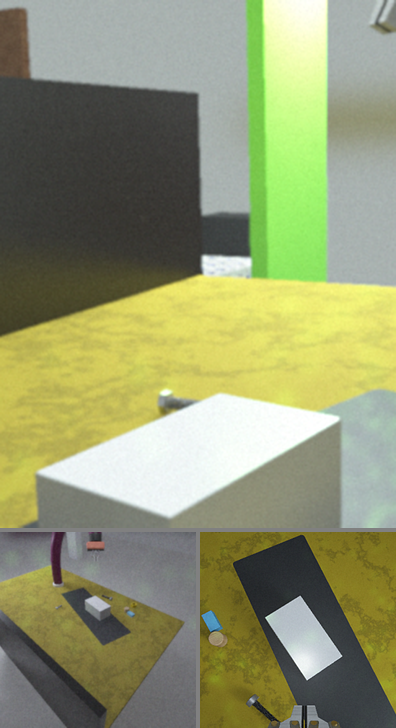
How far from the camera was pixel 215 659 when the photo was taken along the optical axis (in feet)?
1.575

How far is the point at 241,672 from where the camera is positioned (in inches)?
18.56

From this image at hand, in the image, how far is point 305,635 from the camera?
0.410 meters

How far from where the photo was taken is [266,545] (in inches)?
21.69

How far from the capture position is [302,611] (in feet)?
1.388

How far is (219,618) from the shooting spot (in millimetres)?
505
